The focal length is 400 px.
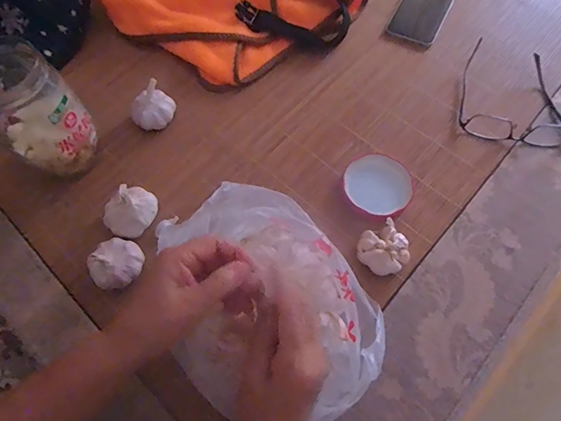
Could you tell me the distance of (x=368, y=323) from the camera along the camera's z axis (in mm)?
380

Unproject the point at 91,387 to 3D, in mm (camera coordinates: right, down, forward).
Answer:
(-148, 138, 302)

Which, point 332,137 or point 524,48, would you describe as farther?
point 524,48

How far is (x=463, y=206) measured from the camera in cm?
48.4

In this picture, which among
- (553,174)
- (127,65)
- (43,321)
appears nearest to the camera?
(43,321)

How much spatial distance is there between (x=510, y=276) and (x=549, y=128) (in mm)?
210

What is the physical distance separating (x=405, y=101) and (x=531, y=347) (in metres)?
0.686

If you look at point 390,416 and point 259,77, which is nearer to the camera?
point 390,416

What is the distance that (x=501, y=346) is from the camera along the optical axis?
41.4 cm

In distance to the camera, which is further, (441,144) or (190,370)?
(441,144)

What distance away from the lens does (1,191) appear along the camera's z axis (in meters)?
0.497

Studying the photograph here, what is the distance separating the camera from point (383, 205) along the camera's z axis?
46.8cm

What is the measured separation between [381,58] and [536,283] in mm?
358

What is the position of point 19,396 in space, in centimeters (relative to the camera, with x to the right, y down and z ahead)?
(-20.2, 14.4, 29.7)

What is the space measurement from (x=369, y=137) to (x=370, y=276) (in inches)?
7.41

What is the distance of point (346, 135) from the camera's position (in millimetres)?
527

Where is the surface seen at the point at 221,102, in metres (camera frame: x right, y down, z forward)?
(-0.082, -0.149, 0.543)

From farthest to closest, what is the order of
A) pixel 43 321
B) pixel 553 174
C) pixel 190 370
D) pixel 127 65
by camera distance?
pixel 127 65 → pixel 553 174 → pixel 43 321 → pixel 190 370

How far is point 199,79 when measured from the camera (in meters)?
0.550

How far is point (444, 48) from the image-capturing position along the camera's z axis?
0.589 m

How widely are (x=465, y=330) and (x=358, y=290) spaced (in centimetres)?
13.3

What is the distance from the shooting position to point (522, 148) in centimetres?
51.8

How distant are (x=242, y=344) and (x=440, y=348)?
0.674 ft
